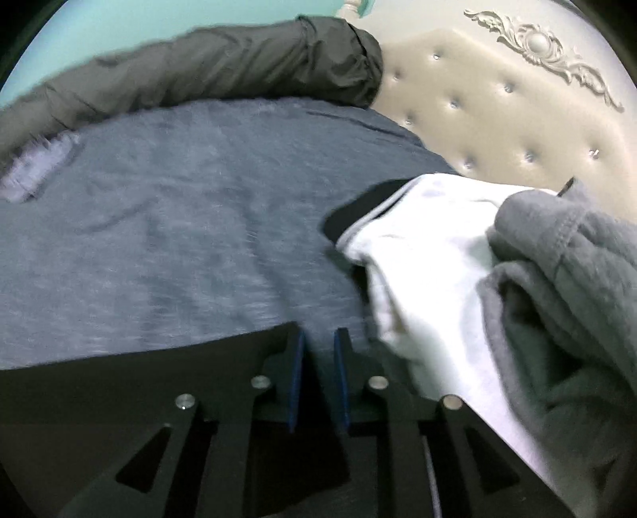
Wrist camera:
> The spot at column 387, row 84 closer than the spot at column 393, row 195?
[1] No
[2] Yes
1
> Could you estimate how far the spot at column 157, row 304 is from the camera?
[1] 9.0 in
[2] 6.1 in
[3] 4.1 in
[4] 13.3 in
2
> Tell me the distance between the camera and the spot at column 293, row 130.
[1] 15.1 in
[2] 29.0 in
1
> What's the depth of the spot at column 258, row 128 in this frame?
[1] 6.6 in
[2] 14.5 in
2
